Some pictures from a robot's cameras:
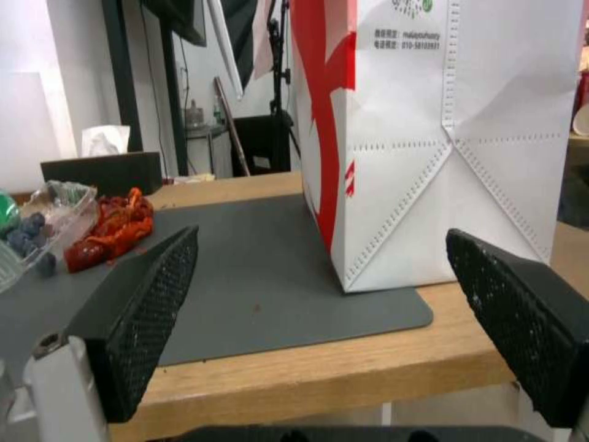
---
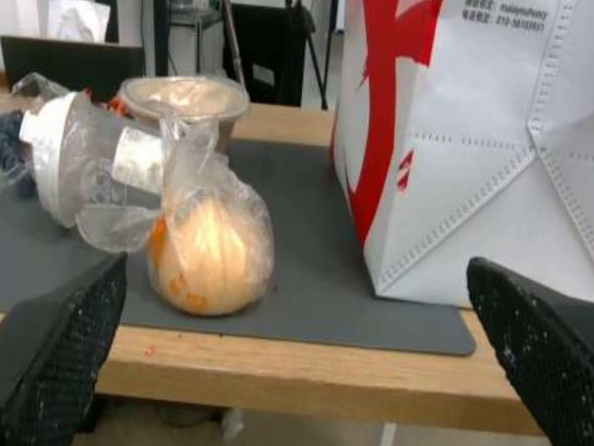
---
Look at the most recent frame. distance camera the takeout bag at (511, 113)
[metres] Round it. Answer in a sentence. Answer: Looking through the camera, the takeout bag at (511, 113) is about 0.28 m away.
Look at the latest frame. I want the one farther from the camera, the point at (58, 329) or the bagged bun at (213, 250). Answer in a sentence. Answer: Between the bagged bun at (213, 250) and the point at (58, 329), the one that lies farther from the camera is the bagged bun at (213, 250).
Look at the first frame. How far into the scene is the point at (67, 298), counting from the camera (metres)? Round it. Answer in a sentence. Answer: The distance from the camera to the point at (67, 298) is 0.32 m.
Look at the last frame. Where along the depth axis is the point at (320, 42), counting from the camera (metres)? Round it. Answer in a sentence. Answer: The camera depth at the point at (320, 42) is 2.60 m.
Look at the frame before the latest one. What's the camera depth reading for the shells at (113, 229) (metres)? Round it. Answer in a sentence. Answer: The distance between the lens and the shells at (113, 229) is 0.41 m.
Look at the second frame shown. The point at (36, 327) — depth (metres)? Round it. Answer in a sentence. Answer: The distance between the lens and the point at (36, 327) is 0.08 m.
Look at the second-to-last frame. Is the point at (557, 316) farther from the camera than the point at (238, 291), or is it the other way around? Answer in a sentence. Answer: Of the point at (557, 316) and the point at (238, 291), the more remote from the camera is the point at (238, 291).
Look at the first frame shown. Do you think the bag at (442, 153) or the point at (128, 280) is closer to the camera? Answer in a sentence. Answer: Depth-wise, of the bag at (442, 153) and the point at (128, 280), the nearer is the point at (128, 280).
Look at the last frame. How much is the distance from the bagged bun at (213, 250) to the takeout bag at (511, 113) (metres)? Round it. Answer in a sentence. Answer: From the bagged bun at (213, 250) to the takeout bag at (511, 113) it is 0.21 m.
